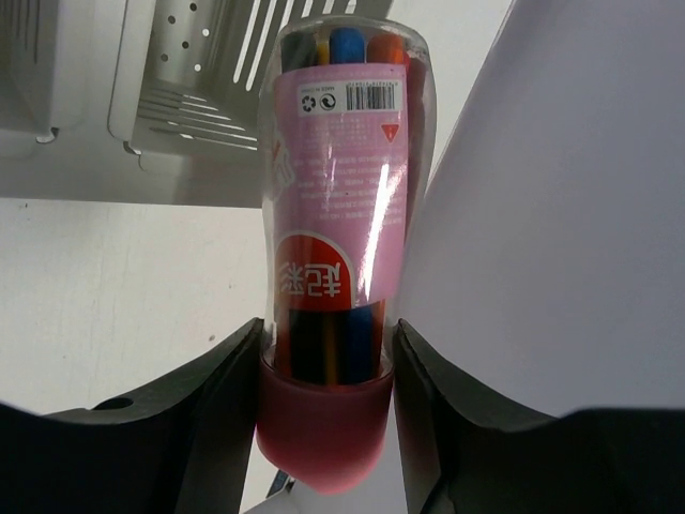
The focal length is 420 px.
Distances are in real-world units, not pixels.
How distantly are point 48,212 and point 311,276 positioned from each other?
0.673 feet

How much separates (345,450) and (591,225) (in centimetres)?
35.7

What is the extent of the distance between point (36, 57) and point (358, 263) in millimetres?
89

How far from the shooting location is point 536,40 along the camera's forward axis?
1.284 ft

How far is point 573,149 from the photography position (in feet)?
1.25

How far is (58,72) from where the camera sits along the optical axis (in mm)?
95

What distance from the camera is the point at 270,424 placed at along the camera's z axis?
0.380 ft

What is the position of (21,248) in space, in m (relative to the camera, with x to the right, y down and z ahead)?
(-0.182, -0.008, 0.235)

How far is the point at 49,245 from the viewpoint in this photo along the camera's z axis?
9.61 inches

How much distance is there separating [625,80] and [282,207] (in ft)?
1.23

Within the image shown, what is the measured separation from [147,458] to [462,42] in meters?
0.41

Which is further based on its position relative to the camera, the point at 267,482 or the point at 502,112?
the point at 267,482

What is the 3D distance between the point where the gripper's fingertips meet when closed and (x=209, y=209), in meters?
0.19

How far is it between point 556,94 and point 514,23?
0.276 feet

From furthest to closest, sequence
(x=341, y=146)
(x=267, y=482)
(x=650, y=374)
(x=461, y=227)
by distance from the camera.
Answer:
(x=267, y=482), (x=461, y=227), (x=650, y=374), (x=341, y=146)

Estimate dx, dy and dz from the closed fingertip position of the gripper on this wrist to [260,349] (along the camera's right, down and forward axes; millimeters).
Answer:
(-19, 10, -21)

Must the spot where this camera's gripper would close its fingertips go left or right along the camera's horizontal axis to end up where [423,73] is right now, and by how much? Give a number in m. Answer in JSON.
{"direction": "right", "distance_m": 0.027}

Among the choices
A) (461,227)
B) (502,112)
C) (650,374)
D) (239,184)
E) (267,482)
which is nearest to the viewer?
(239,184)

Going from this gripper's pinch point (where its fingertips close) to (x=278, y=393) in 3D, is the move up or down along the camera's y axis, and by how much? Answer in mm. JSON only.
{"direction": "down", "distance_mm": 18}

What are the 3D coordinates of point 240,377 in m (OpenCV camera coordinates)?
(-0.026, 0.029, 0.106)

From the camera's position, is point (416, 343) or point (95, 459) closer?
point (95, 459)

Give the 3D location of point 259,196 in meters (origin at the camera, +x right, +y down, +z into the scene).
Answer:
(-0.030, -0.024, 0.152)

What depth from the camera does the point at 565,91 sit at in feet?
1.25

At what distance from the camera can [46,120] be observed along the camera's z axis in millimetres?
99

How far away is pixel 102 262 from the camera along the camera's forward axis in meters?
0.27

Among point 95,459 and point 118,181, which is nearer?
point 95,459

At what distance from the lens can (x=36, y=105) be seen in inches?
3.86
